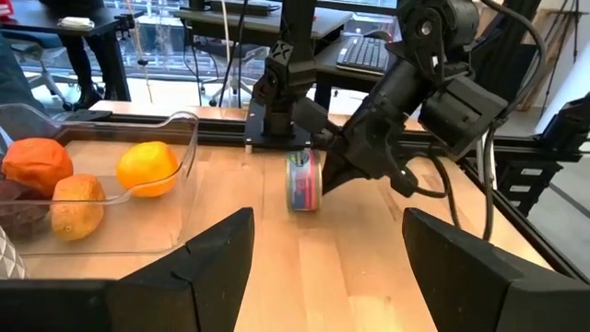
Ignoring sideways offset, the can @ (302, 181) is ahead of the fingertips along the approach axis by 27.6 centimeters.
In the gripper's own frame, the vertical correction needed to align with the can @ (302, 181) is 9.7 centimeters down.
